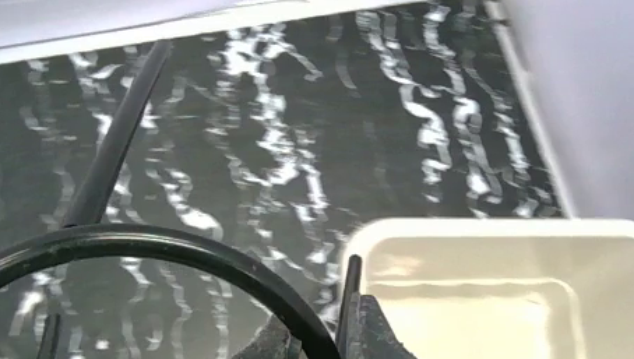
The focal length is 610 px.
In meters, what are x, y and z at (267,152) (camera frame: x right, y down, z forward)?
(-0.042, -0.022, 0.535)

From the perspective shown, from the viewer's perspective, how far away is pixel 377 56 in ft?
1.904

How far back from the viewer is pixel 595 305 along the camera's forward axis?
1.414 feet

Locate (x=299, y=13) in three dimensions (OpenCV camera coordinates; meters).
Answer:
(-0.015, -0.156, 0.591)

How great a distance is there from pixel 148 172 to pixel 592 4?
402mm

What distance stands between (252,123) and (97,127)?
0.129 metres

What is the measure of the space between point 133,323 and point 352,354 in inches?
16.07

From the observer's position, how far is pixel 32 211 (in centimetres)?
49.9

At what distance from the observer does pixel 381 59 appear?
1.902 ft

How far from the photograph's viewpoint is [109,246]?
0.344ft

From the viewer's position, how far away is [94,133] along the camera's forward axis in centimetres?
52.8

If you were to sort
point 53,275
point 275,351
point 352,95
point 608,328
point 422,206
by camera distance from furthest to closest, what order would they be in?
point 352,95
point 422,206
point 53,275
point 608,328
point 275,351

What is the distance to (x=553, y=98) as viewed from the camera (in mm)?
575

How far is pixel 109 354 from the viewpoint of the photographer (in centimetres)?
46.2

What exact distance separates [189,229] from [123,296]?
0.073 m

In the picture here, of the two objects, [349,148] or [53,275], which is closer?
[53,275]

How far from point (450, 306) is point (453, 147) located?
14.9cm

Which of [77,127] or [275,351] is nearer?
[275,351]

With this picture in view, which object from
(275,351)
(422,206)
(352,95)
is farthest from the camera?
(352,95)

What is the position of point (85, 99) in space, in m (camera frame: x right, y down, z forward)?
(-0.196, -0.067, 0.539)

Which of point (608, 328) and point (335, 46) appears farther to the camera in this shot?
point (335, 46)

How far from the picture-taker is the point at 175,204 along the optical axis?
511mm

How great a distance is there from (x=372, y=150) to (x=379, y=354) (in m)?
0.450
